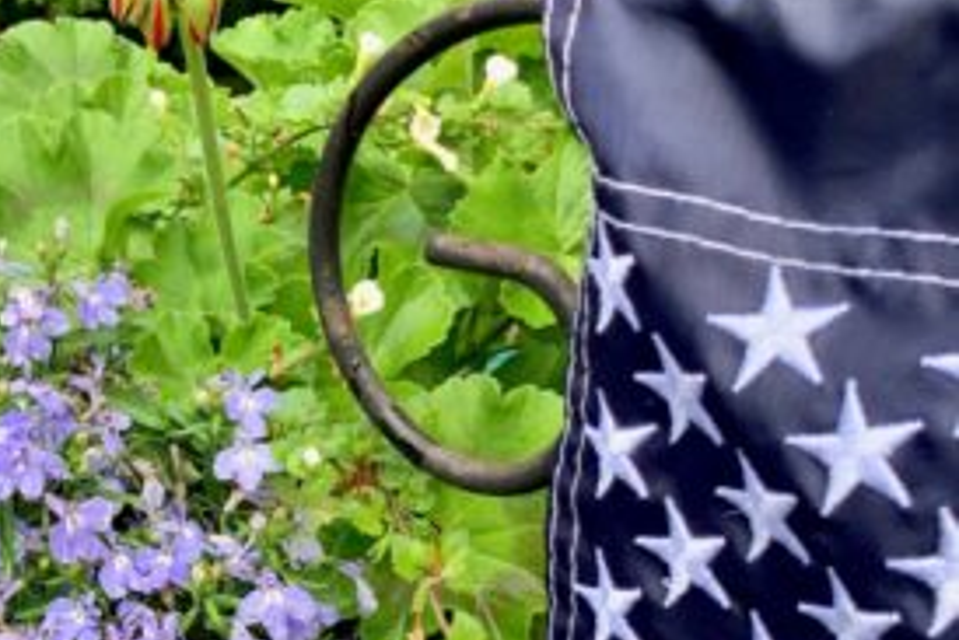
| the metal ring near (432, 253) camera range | 70.1 cm |
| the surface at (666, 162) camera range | 62.2 cm |
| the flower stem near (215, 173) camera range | 81.7 cm |
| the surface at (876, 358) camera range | 60.4 cm |
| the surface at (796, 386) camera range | 61.0 cm |
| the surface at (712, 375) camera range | 62.0 cm |
